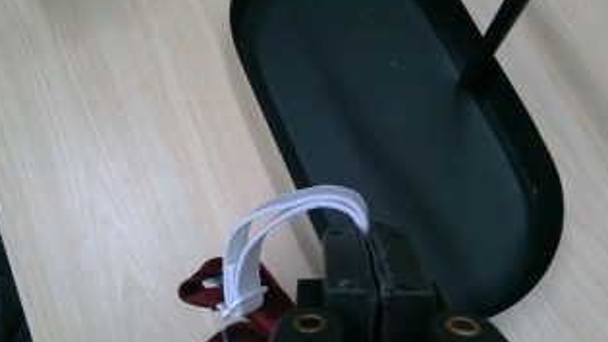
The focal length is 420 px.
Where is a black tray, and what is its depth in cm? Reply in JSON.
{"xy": [356, 58], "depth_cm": 30.9}
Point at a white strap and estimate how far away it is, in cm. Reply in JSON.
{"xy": [336, 198], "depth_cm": 11.8}
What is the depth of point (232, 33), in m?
0.293
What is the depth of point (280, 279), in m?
0.276
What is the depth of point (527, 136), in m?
0.276
